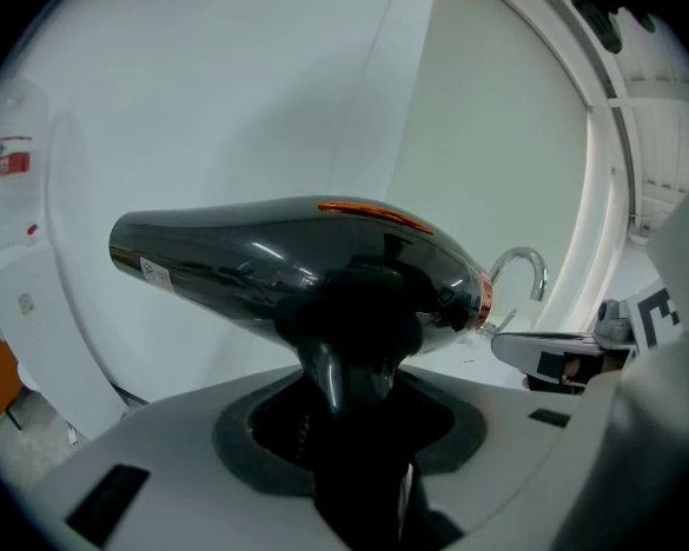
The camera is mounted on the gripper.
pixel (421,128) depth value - 37.6 cm.
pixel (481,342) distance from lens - 37.6 cm.
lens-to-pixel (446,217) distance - 47.9 cm.
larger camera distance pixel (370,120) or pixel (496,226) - Pixel (496,226).
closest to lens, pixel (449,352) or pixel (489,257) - Pixel (449,352).
